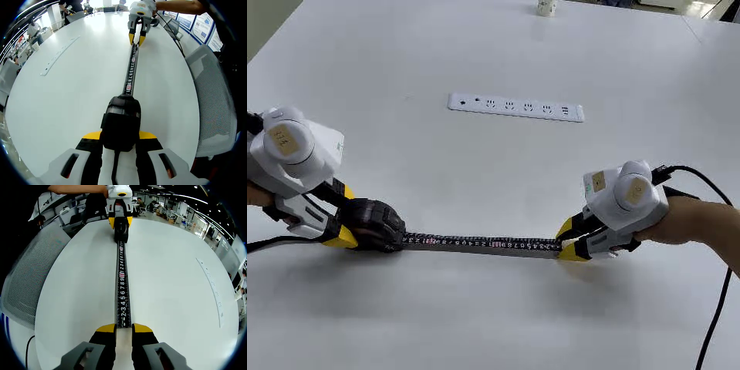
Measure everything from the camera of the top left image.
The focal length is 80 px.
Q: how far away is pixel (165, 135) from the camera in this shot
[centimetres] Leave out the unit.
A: 16
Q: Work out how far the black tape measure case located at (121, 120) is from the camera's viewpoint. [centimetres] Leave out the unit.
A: 8
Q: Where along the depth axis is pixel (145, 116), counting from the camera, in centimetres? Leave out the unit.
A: 18
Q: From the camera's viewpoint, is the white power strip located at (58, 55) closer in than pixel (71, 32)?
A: yes
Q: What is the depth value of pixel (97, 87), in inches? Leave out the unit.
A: 8
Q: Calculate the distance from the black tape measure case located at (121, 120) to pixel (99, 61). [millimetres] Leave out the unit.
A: 224
